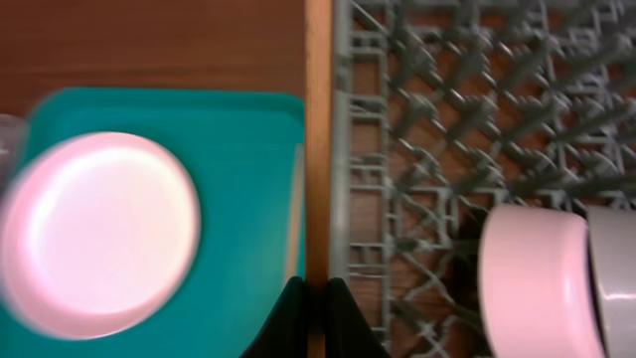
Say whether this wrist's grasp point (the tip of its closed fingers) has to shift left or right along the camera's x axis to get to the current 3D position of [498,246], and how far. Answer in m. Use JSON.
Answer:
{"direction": "right", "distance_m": 0.116}

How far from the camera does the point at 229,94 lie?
0.33m

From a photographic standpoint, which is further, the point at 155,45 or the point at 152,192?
the point at 155,45

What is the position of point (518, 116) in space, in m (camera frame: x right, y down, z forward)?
(0.199, -0.059, 0.313)

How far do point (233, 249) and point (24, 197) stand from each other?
204mm

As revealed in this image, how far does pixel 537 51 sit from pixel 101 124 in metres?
0.45

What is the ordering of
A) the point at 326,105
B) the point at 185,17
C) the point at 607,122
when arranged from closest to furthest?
the point at 326,105 < the point at 607,122 < the point at 185,17

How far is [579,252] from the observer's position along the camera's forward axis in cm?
19.1

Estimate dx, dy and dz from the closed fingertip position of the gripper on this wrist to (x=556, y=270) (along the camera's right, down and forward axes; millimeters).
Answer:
(141, 19, 90)

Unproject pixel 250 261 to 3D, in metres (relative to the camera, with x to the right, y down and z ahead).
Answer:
(-0.060, 0.078, 0.301)

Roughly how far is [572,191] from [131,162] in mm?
418

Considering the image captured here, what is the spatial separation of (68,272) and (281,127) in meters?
0.24

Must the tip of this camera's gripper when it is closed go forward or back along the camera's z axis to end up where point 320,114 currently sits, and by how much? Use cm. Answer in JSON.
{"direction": "back", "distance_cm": 1.8}

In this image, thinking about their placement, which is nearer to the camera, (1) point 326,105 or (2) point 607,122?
(1) point 326,105

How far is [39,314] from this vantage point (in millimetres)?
283

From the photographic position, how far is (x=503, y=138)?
12.04 inches

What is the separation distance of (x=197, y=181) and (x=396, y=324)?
0.23 metres

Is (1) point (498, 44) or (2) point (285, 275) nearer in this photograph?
(2) point (285, 275)

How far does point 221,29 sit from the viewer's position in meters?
0.36

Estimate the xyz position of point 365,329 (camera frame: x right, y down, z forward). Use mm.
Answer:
(10, 30, 64)

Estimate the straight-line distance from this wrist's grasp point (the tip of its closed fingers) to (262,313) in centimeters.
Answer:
22.1

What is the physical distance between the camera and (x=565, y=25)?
11.83 inches

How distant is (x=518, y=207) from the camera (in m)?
0.23

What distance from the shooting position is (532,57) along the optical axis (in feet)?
1.01

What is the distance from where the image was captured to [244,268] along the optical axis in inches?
11.82

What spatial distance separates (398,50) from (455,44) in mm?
60

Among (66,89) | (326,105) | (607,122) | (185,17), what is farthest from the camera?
(185,17)
